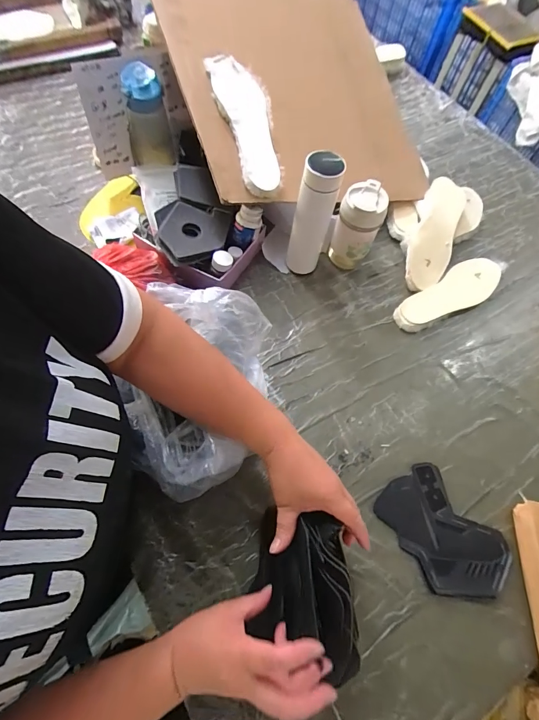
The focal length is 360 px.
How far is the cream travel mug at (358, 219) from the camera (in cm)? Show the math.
Endpoints: (377, 181), (335, 266)
Real size ≈ 18.8 cm
Size in pixels = √((377 - 335)² + (266 - 181)²) = 95 px
Distance = focal length · real size / size in pixels = 360 · 18.8 / 95 = 71.2 cm
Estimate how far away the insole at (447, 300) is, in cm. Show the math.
Endpoints: (394, 321), (501, 267)
Real size ≈ 24.2 cm
Size in pixels = √((501 - 394)² + (321 - 267)²) = 120 px
Distance = focal length · real size / size in pixels = 360 · 24.2 / 120 = 72.6 cm
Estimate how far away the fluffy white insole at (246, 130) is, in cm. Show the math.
Endpoints: (224, 54), (274, 195)
Real size ≈ 25.9 cm
Size in pixels = √((274 - 224)² + (195 - 54)²) = 150 px
Distance = focal length · real size / size in pixels = 360 · 25.9 / 150 = 62.2 cm
